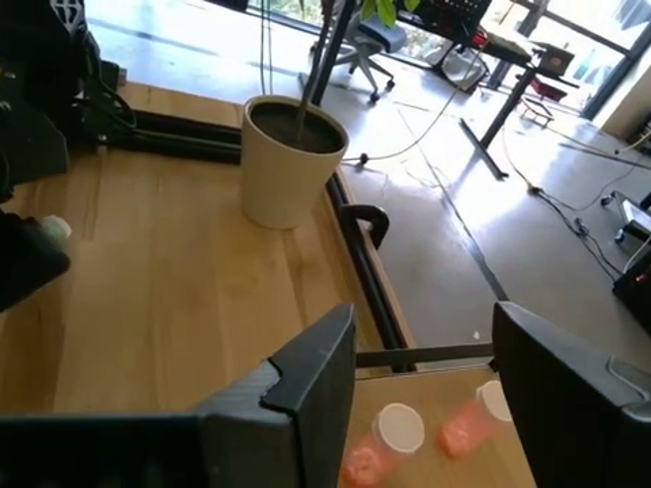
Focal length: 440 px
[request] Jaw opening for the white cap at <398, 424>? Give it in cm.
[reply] About 2.7 cm
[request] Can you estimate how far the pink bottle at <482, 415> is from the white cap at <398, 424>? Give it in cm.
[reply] About 6.5 cm
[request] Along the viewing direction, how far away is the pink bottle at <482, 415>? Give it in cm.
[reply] About 26.8 cm
